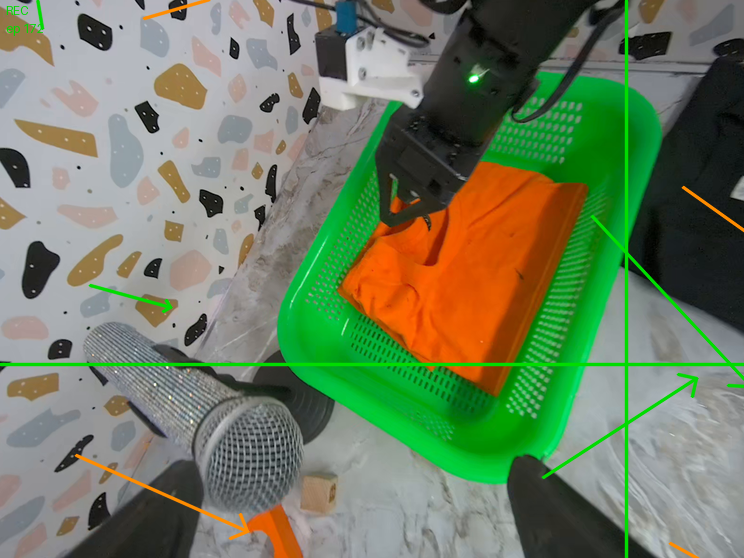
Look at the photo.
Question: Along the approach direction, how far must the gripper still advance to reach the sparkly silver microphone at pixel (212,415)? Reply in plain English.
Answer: Looks like 2.2 inches.

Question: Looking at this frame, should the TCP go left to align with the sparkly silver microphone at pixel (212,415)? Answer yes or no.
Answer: Yes.

